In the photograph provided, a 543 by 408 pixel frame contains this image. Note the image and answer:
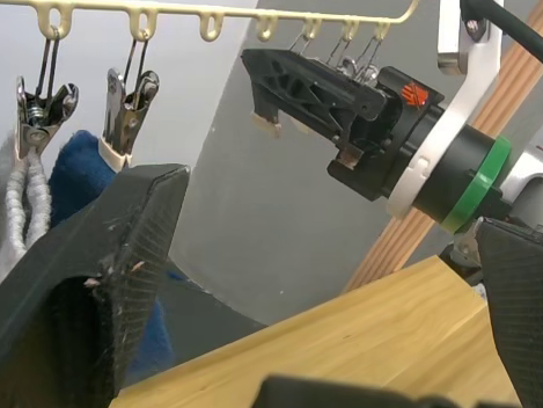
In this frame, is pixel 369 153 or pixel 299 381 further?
pixel 369 153

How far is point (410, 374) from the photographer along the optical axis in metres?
0.440

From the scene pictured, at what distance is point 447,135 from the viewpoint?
0.192m

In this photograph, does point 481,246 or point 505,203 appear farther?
point 505,203

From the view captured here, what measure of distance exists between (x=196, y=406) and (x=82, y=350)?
0.336m

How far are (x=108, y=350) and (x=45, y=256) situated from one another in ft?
0.054

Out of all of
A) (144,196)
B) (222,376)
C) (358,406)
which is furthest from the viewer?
(222,376)

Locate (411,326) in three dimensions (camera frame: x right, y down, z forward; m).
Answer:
(0.154, 0.134, 0.495)

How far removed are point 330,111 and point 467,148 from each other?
62 mm

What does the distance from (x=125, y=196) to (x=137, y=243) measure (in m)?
0.011

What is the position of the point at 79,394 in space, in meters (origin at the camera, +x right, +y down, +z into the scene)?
(-0.029, 0.029, 0.072)

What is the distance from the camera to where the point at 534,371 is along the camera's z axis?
78mm

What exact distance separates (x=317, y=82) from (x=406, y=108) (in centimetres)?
4.1

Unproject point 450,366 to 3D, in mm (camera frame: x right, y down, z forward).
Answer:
(182, 165, 456)

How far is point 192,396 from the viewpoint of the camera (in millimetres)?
380

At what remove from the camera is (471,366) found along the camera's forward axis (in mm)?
460

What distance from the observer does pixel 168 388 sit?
1.253ft

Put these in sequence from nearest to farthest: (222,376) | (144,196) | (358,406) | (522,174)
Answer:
(358,406) → (144,196) → (522,174) → (222,376)

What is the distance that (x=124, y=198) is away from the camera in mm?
77

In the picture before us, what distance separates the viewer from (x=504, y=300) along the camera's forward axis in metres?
0.091

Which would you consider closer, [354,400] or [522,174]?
[354,400]

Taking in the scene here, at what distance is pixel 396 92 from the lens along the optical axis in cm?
19.3

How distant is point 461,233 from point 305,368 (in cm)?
26.3
